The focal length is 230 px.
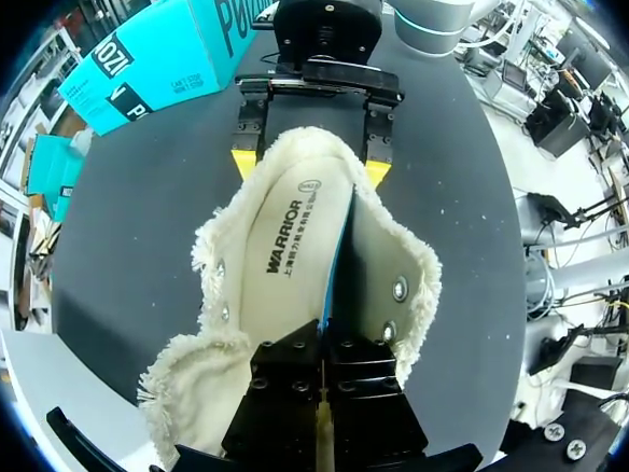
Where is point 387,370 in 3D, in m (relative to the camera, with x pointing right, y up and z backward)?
(0.026, -0.048, -0.068)

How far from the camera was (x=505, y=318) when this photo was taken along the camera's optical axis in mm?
159

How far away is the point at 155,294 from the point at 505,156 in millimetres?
1897

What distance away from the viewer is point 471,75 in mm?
1226

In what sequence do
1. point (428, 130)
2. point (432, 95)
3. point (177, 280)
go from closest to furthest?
1. point (177, 280)
2. point (428, 130)
3. point (432, 95)

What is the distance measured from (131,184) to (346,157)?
0.788 ft

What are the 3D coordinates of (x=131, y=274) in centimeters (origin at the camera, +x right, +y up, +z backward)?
(-18.2, -3.7, -17.1)

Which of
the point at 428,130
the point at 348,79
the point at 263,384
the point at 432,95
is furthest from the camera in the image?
the point at 432,95

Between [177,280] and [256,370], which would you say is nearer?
[256,370]

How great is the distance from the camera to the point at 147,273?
0.563ft

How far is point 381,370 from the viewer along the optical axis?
69 mm

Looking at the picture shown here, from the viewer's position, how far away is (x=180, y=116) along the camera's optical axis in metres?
0.22

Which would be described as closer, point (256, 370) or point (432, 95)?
point (256, 370)

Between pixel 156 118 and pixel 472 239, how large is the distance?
1.340 feet

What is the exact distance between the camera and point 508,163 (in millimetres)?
1115

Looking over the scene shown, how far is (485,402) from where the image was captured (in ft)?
0.44

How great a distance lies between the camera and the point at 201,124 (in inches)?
8.56

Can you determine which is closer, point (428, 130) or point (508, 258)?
point (508, 258)

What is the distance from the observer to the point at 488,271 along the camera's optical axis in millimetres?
173

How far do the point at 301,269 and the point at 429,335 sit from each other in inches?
4.99

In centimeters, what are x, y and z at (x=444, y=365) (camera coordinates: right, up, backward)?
(11.2, -11.2, -15.0)

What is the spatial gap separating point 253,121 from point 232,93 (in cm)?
13.6

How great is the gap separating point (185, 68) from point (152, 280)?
0.24 m
